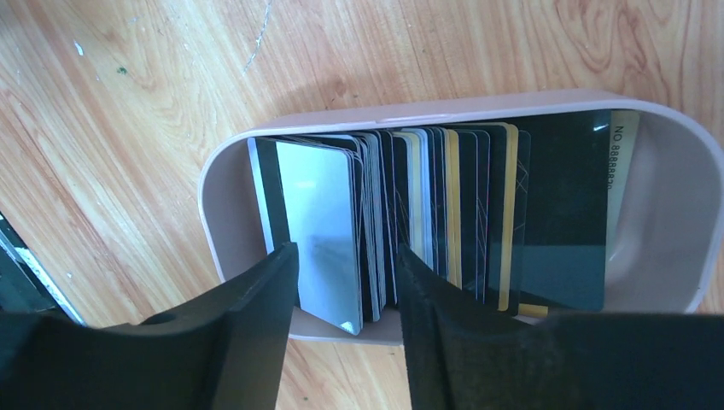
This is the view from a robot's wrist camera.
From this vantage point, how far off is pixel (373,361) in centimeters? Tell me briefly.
Approximately 23.1 cm.
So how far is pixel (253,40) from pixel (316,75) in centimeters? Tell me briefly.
I'd say 3.3 cm.
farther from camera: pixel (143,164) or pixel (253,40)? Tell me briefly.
The farther one is pixel (143,164).
